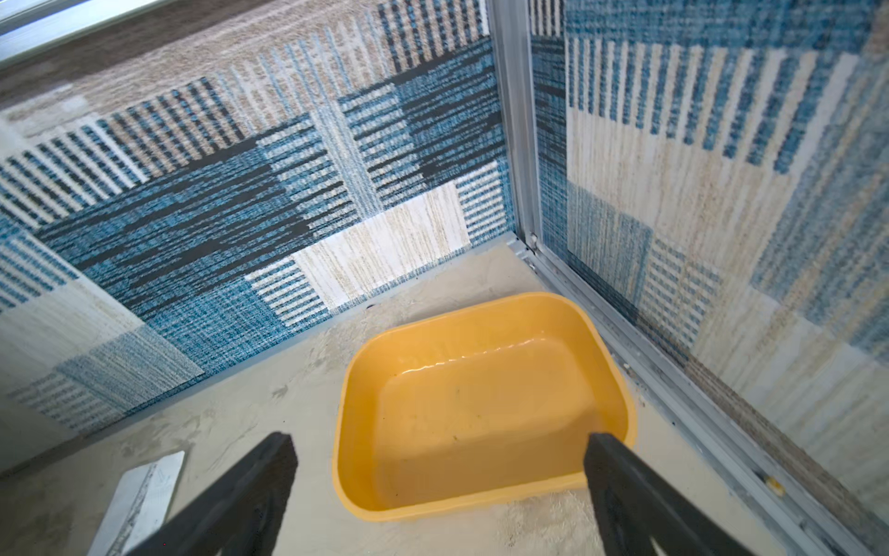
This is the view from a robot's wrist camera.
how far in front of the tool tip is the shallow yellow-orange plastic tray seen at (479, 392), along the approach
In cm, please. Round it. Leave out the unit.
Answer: 20
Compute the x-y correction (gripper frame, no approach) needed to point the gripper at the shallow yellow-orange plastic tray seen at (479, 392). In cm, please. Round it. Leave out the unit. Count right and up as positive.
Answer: 4, -18
